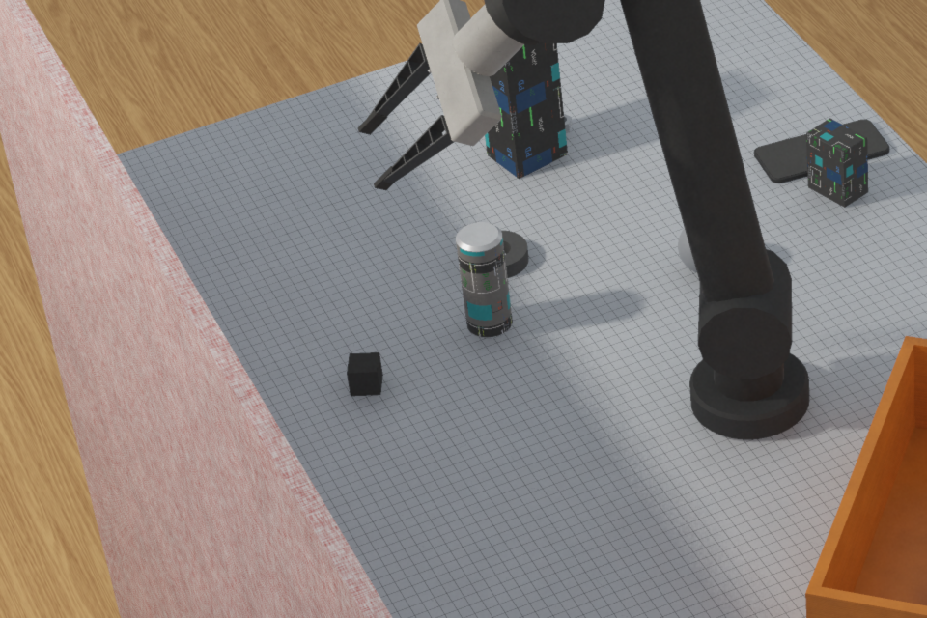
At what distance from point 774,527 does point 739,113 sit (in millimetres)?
755

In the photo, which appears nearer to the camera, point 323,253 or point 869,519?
point 869,519

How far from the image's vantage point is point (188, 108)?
16.938ft

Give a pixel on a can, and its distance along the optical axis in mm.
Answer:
(484,280), 3300 mm

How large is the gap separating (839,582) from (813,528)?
162 mm

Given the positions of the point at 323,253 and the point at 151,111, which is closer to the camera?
the point at 323,253

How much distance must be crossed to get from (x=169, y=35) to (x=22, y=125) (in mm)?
1947

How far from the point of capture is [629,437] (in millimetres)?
3200

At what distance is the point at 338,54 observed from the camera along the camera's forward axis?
5.248m

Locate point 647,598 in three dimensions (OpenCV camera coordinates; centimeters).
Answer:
(18.9, 29.7, 300.4)

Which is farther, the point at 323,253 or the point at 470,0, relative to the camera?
the point at 470,0

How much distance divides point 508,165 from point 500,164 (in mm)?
20

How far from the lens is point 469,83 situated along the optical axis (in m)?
2.921

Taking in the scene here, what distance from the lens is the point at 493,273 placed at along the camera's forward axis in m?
3.299

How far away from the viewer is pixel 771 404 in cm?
316.6

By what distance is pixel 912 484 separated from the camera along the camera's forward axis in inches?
121.71

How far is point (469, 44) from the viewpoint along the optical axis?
2.912 m

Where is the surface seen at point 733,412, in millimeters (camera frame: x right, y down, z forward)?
(292, 112, 3161)
